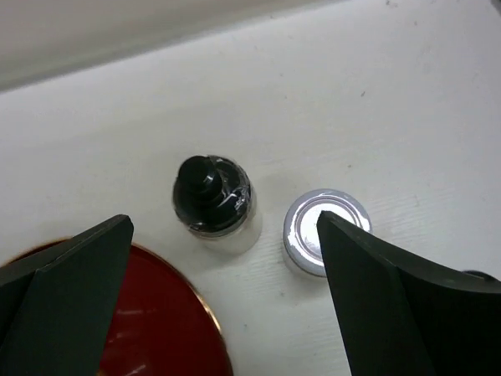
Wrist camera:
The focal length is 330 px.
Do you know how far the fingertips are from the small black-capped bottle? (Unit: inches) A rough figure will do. Around 3 inches.
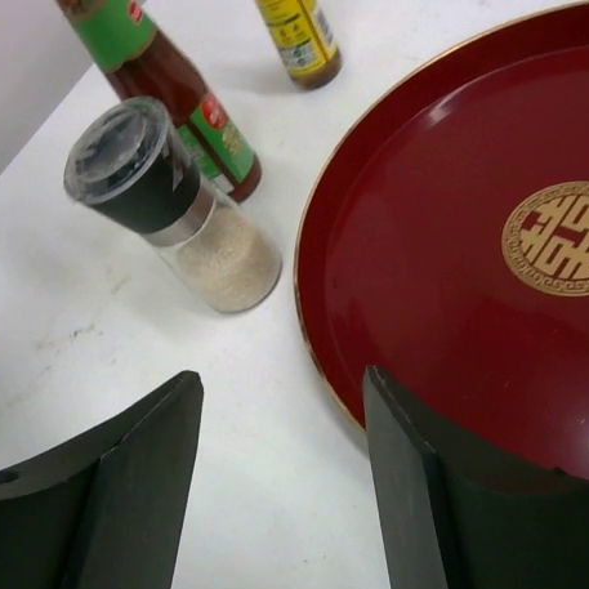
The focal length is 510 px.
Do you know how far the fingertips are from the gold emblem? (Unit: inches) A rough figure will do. Around 8 inches.
